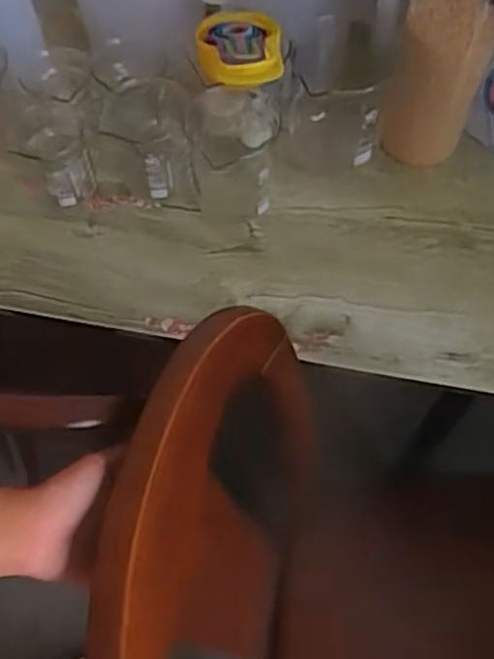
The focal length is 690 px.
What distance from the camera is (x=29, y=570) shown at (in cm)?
49.5

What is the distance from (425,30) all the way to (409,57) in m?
0.029

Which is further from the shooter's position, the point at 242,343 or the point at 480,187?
the point at 480,187

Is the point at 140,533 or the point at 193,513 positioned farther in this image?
the point at 193,513

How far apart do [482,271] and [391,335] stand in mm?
143

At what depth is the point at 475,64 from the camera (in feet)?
2.349

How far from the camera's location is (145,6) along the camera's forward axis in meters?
0.843

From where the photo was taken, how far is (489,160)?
2.807ft

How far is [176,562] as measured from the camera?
55.3cm

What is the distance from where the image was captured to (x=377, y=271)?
78.1cm

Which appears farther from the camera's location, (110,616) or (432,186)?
(432,186)

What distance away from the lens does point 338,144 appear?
2.805 ft

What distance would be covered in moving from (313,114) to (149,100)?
0.220 metres

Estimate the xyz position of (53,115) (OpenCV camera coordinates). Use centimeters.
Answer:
(-22.4, -24.8, 78.7)

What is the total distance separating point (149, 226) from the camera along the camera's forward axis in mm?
814

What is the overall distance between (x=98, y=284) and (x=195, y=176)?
17.0 centimetres

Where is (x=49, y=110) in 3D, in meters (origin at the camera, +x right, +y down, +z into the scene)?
(-0.228, -0.253, 0.785)

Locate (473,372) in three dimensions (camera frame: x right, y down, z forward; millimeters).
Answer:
(236, 45, 720)

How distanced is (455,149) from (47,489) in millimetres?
644

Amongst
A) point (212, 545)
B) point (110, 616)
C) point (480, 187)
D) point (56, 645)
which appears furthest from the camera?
point (56, 645)

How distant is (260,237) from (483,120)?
316mm

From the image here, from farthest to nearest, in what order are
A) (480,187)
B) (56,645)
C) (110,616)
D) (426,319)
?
1. (56,645)
2. (480,187)
3. (426,319)
4. (110,616)

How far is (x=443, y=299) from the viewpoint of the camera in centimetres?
76.7
